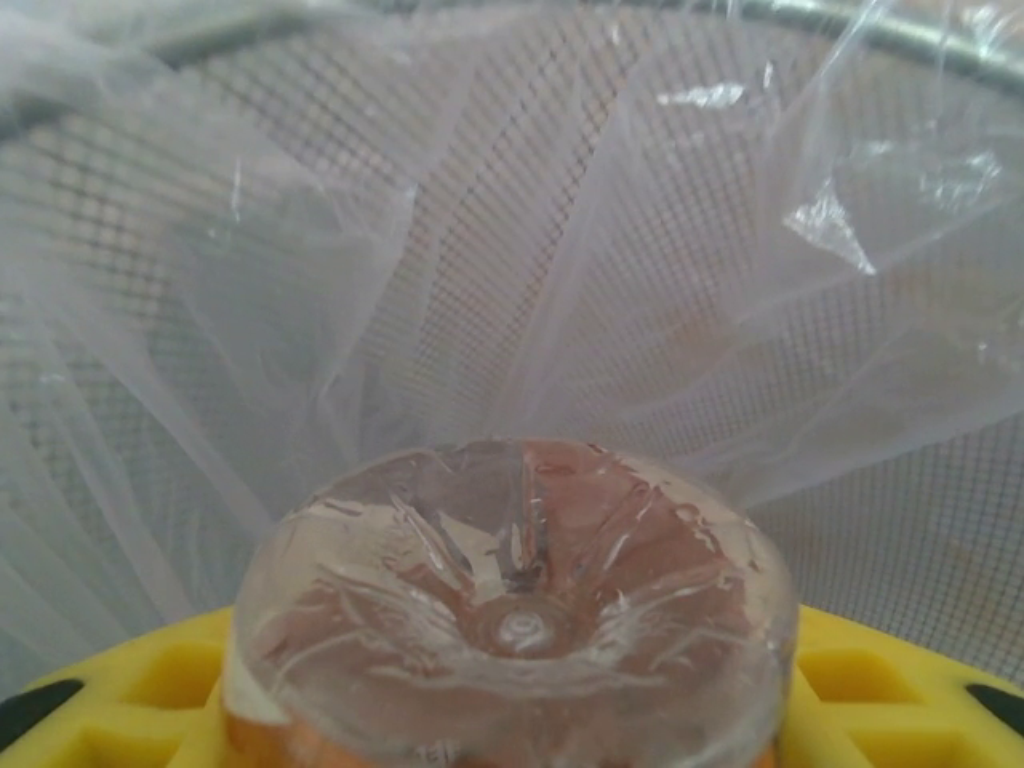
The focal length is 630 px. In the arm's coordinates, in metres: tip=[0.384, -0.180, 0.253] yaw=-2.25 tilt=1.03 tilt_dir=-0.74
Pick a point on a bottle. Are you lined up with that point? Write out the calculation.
Bottle: at (512, 594)
Going straight down, the gripper lands at: (520, 614)
Gap right in the image ≈ -0.003 m
Gap up in the image ≈ -0.004 m
Image right, in the arm's axes = (cos(yaw), sin(yaw)) = (cos(-2.25), sin(-2.25)) = (-0.628, -0.778)
Image up, in the arm's axes = (-sin(yaw), cos(yaw)) = (0.778, -0.628)
Move = gap right × image right + gap up × image up = -0.003 × (-0.628, -0.778) + (-0.004) × (0.778, -0.628) = (-0.001, 0.005) m
New position = tip + move = (0.384, -0.180) + (-0.001, 0.005) = (0.383, -0.175) m
Length of the move = √((-0.001)² + 0.005²) = 0.005 m
Lined up (within 0.02 m)? 0.005 < 0.02, so yes
